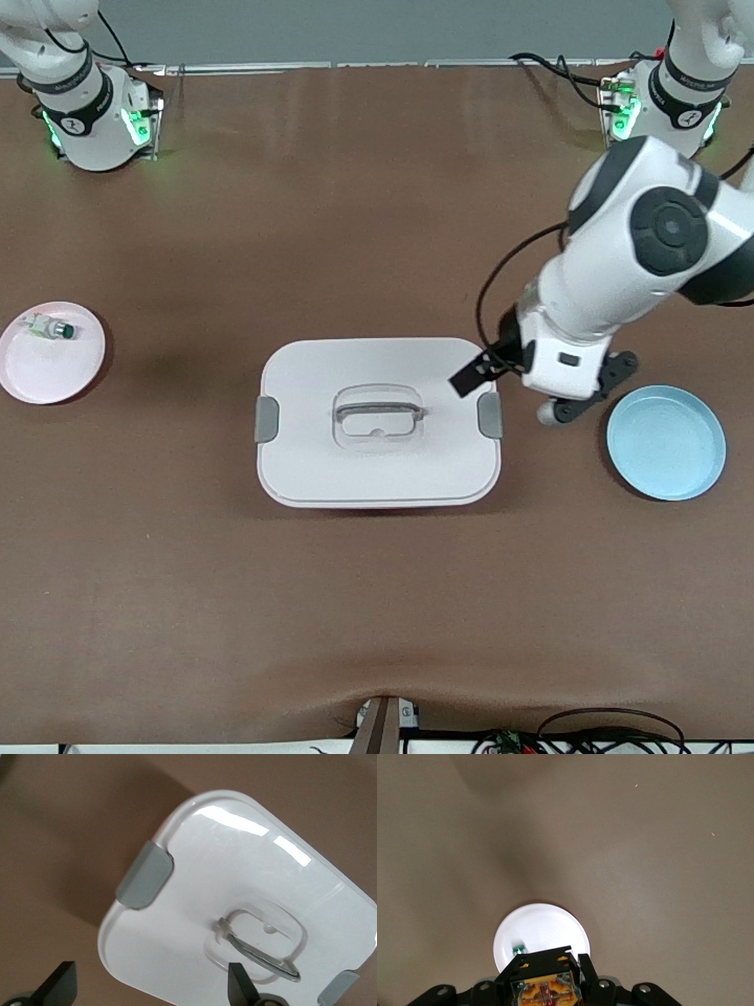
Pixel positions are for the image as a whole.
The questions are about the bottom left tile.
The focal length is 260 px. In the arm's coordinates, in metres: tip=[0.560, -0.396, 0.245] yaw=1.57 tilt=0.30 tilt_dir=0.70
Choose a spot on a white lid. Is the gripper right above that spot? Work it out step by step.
White lid: pixel (246, 909)
Where the gripper would land: (138, 911)
Gap right in the image ≈ 0.117 m
Gap up in the image ≈ -0.009 m
Image right, in the arm's axes = (cos(yaw), sin(yaw)) = (cos(1.57), sin(1.57)) = (0.001, 1.000)
Image up, in the arm's axes = (-sin(yaw), cos(yaw)) = (-1.000, 0.001)
Move = gap right · image right + gap up · image up = 0.117 · (0.001, 1.000) + (-0.009) · (-1.000, 0.001) = (0.009, 0.117) m
Goal = tip + move = (0.560, -0.396) + (0.009, 0.117) = (0.569, -0.279) m
Length of the move = √(0.009² + 0.117²) = 0.117 m
Lined up (within 0.02 m)? 0.117 ≥ 0.02, so no
